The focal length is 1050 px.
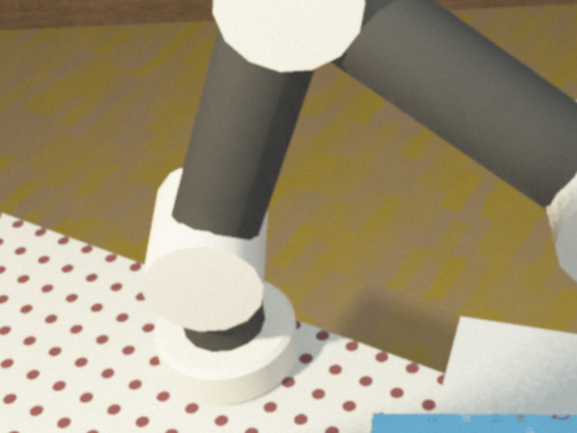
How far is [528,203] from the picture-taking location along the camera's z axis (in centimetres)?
227.5

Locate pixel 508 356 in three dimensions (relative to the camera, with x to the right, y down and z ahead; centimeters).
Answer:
(16.0, 10.2, 75.3)

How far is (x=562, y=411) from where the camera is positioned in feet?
2.33

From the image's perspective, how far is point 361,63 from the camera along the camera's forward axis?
56.2 cm

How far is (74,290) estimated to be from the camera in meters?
0.85

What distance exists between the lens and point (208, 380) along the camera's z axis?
0.73 m

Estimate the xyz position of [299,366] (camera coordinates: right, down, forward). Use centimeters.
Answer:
(0.8, 10.9, 76.8)

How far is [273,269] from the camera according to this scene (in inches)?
86.58

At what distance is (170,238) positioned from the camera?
67.0cm

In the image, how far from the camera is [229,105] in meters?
0.60

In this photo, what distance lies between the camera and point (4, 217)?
92.9 centimetres
